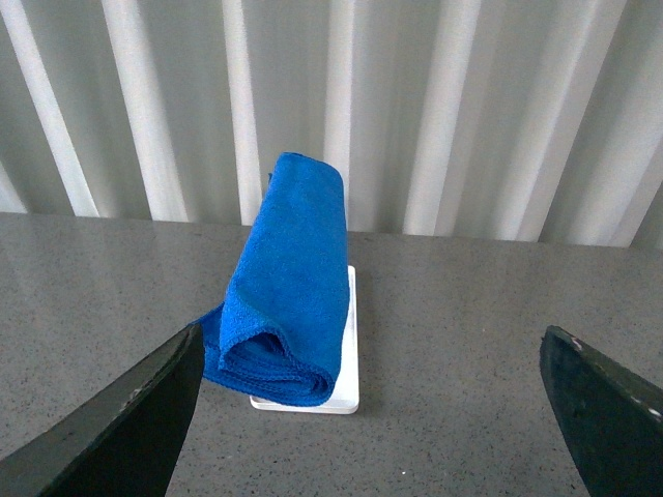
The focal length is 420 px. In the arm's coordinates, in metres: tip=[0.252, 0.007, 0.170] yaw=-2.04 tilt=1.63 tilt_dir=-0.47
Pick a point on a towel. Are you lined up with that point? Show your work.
Towel: pixel (290, 280)
Spot straight below the gripper: below the image
Error right in the image: about -0.038 m
Error up in the image: about 0.208 m
Image right, in the arm's axes = (cos(yaw), sin(yaw)) = (cos(-2.04), sin(-2.04)) = (-0.452, -0.892)
Image up, in the arm's axes = (-sin(yaw), cos(yaw)) = (0.892, -0.452)
Move = error right * image right + error up * image up = -0.038 * (-0.452, -0.892) + 0.208 * (0.892, -0.452) = (0.203, -0.060) m
Goal = tip + move = (0.252, 0.007) + (0.203, -0.060) = (0.455, -0.053) m
Distance to move = sqrt(0.203^2 + (-0.060)^2) = 0.212 m
Lined up (within 0.02 m)? 0.212 >= 0.02, so no
